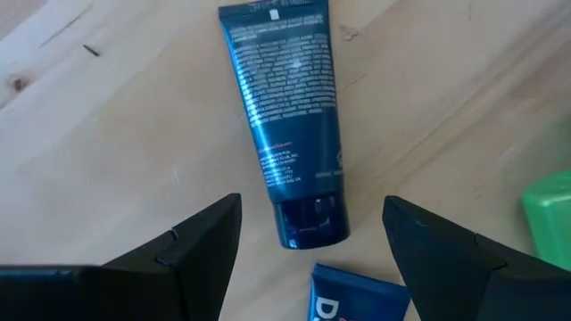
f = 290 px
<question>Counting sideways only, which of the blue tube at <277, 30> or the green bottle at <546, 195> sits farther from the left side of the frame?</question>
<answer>The green bottle</answer>
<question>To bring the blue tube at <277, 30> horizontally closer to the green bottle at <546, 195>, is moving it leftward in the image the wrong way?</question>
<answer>Yes</answer>
